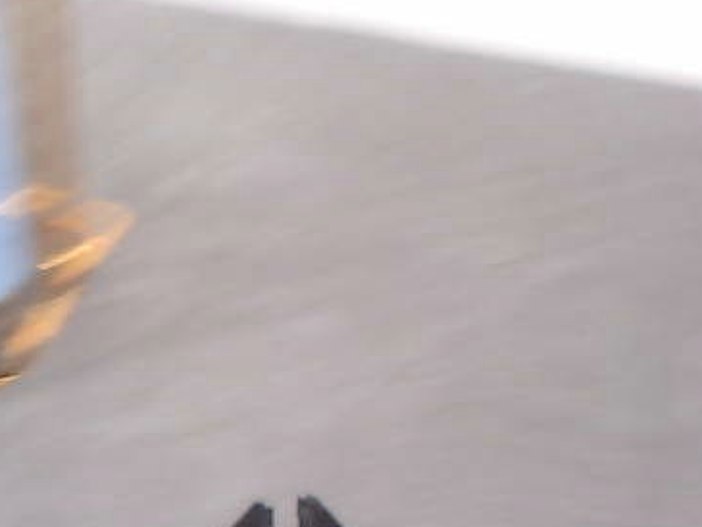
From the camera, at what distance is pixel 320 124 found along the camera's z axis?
56.2 cm

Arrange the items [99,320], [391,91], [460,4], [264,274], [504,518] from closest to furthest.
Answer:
1. [504,518]
2. [99,320]
3. [264,274]
4. [391,91]
5. [460,4]

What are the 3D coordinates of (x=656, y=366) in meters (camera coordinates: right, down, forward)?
(0.137, 0.047, 0.401)

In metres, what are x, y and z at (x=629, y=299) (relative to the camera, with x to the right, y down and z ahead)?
(0.138, 0.018, 0.444)

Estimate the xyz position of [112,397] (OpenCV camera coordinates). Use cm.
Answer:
(-9.4, 5.3, 33.4)

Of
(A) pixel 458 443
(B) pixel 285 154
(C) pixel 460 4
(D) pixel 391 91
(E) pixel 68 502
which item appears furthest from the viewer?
(C) pixel 460 4

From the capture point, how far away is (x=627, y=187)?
546mm

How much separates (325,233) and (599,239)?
5.97 inches

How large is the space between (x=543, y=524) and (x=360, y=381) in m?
0.093

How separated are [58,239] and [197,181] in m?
0.092

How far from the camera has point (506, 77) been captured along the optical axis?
2.173ft

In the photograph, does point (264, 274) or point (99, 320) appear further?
point (264, 274)

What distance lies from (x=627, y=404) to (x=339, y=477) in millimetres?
136

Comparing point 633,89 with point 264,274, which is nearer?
point 264,274

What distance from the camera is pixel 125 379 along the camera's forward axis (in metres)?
0.344

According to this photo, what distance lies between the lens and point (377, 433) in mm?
340

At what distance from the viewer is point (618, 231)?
0.499 m

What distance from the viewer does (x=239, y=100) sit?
22.61 inches

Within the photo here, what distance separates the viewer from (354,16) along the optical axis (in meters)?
0.686

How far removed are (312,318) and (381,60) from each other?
320mm

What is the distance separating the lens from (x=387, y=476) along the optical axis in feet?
1.056

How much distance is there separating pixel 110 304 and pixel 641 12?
1.485 feet

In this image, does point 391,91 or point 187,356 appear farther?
point 391,91
